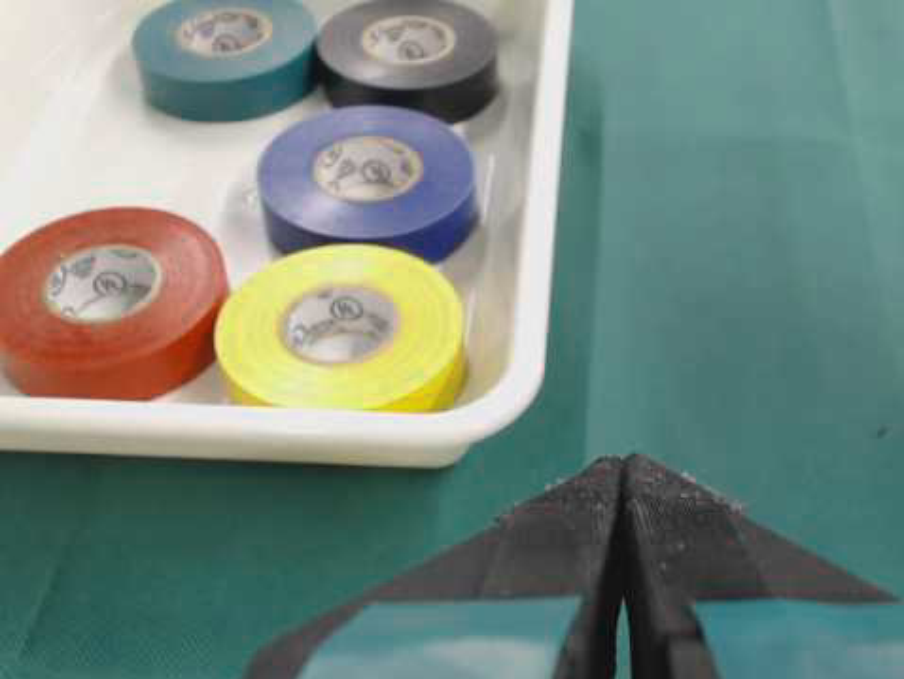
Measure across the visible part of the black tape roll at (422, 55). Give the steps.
True size ≈ 6.7 cm
Opposite edges: (320, 61), (496, 61)
Apparent size = 496 - 320 = 176 px
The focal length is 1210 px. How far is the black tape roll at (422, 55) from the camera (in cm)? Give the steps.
Depth = focal length * true size / apparent size = 1210 * 6.7 / 176 = 46.1 cm
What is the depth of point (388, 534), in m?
0.340
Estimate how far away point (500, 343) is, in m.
0.370
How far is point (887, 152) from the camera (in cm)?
47.9
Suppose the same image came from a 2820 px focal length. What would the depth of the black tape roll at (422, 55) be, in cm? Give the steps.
Depth = focal length * true size / apparent size = 2820 * 6.7 / 176 = 107.4 cm
